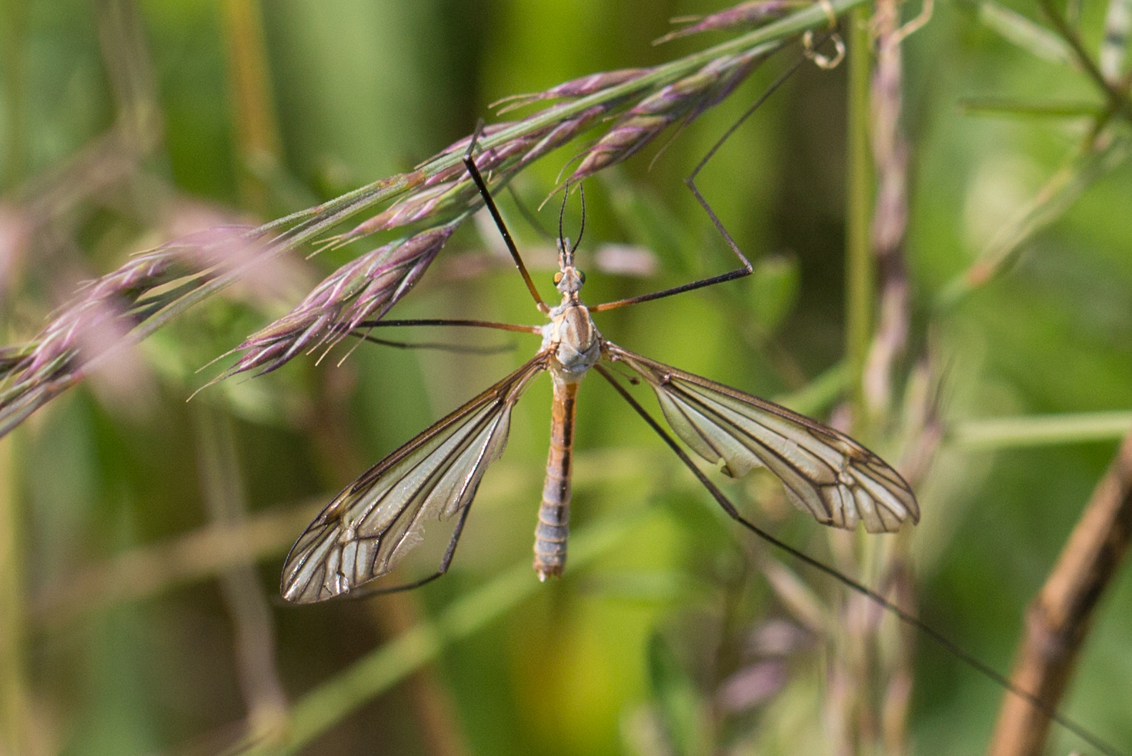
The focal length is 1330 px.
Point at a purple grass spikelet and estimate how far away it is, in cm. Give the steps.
Position in the image: (344, 300)
Endpoints: (217, 379), (459, 219)
Span in the image = √((459 − 217)² + (379 − 219)²) = 290 px
True span ≈ 1.3 cm
Distance from the camera = focal length × true span / span in the image = 1330 × 1.3 / 290 = 6.0 cm
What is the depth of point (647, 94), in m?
0.06
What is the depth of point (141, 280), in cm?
5.5
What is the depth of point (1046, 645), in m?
0.07
